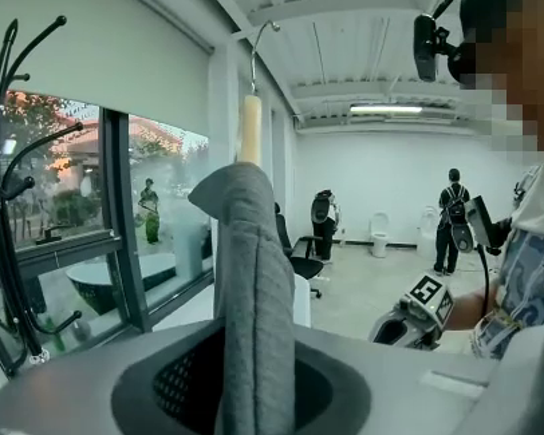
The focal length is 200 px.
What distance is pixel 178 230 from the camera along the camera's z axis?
1.445 meters

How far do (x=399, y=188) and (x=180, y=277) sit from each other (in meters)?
4.293

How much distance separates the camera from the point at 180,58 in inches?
43.05

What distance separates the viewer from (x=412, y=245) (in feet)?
13.119

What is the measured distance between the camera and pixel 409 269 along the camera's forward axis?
312.9 centimetres

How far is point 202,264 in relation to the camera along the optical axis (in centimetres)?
180.2

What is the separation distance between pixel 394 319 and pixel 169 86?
152.7cm

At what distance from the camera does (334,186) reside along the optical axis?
4238 millimetres

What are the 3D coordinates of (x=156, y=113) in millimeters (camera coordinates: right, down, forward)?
(-651, -616, 974)

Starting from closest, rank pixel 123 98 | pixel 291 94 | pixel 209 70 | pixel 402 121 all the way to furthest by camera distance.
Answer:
1. pixel 123 98
2. pixel 209 70
3. pixel 291 94
4. pixel 402 121

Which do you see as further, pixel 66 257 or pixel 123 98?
pixel 123 98

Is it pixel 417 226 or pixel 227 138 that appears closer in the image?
pixel 227 138

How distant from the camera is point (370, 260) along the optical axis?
355.5 cm

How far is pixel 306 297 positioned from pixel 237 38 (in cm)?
221.7

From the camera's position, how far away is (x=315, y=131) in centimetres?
404.0

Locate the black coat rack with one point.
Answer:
[2, 190]

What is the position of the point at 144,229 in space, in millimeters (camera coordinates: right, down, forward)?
(-803, 74, 1115)

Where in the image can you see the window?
[122, 216]

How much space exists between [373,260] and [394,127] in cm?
256.5
